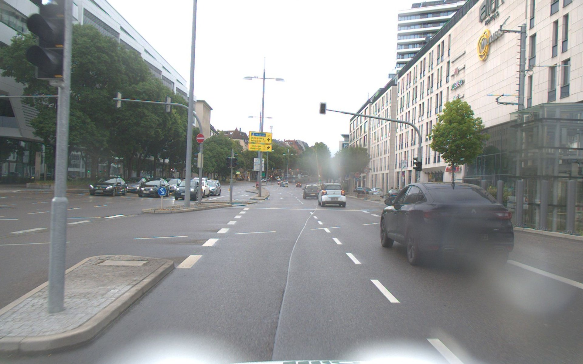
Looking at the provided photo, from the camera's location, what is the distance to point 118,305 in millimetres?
5789

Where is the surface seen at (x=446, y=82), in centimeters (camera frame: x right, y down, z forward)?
(1947, -1191, 6359)

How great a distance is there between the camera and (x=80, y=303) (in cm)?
585

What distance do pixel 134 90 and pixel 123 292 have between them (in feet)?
155

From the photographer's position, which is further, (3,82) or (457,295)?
(3,82)

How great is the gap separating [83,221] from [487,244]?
14.4 metres

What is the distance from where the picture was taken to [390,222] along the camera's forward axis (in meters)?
11.5

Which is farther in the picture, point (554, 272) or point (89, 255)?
point (89, 255)

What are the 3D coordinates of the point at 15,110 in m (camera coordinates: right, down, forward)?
(-29.23, -6.84, 51.05)

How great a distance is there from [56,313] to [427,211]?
239 inches

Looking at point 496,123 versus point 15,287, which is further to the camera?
point 496,123

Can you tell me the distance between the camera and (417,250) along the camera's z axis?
921cm

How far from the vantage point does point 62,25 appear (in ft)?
16.2

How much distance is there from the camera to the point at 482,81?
5143cm

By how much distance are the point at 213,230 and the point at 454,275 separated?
28.7 feet

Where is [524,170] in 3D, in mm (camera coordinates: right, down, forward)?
(9557, -364, 20543)

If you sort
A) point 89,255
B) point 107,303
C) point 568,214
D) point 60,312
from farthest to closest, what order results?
point 568,214 > point 89,255 > point 107,303 > point 60,312

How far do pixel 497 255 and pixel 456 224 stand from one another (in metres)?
0.87

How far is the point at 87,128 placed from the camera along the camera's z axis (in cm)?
4660

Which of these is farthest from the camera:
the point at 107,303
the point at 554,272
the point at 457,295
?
the point at 554,272

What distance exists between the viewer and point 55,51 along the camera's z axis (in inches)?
194

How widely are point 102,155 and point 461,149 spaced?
45.5 metres

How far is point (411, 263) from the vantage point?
9.93 m
